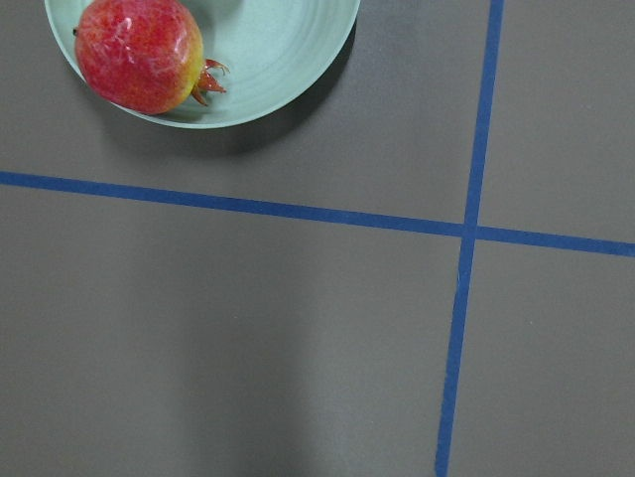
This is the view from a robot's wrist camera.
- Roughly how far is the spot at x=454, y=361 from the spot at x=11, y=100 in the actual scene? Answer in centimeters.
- around 39.8 cm
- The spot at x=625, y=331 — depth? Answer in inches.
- around 13.7 in
